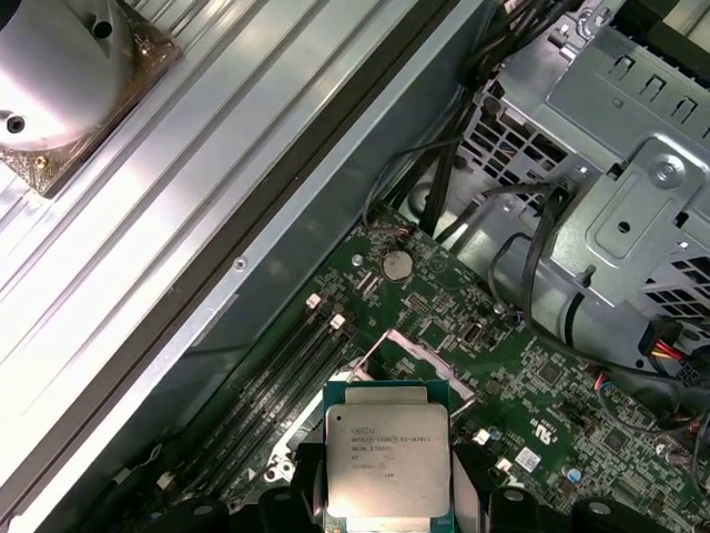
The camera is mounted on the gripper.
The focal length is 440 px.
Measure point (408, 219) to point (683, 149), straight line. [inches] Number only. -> 6.2
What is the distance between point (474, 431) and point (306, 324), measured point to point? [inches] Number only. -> 5.1
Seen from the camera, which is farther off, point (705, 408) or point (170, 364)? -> point (705, 408)
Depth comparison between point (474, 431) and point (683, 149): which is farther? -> point (474, 431)
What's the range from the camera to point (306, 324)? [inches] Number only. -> 11.7
